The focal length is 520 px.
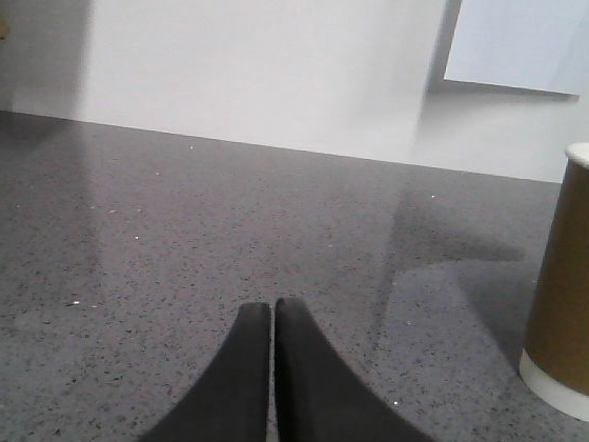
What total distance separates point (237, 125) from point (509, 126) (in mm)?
350

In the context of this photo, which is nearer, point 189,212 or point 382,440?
point 382,440

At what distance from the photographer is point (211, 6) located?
0.623 meters

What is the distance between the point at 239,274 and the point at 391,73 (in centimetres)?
39.3

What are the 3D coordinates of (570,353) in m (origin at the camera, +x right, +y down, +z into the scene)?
(0.142, 0.068, 0.281)

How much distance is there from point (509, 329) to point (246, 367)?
31.7cm

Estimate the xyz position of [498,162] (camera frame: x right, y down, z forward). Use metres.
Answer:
(0.266, -0.077, 0.699)

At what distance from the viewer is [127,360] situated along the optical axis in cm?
27.3

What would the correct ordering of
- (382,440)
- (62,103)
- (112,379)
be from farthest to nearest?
(62,103)
(112,379)
(382,440)

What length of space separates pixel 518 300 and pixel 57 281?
0.326m

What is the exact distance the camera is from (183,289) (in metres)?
0.343

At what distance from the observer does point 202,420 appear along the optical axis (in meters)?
0.072

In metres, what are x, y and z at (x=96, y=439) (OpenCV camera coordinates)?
(-0.086, 0.095, 0.226)

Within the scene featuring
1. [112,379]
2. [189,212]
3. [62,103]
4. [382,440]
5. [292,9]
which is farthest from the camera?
[62,103]

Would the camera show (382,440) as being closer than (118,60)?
Yes

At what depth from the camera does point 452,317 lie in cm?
36.5

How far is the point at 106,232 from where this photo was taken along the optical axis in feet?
1.317

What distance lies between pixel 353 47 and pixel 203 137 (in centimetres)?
22.4

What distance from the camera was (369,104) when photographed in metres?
0.669

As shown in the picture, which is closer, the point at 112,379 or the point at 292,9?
the point at 112,379

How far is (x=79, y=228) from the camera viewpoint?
1.307 feet

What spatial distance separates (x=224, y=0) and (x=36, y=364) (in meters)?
0.498

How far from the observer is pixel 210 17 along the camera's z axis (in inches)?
24.71
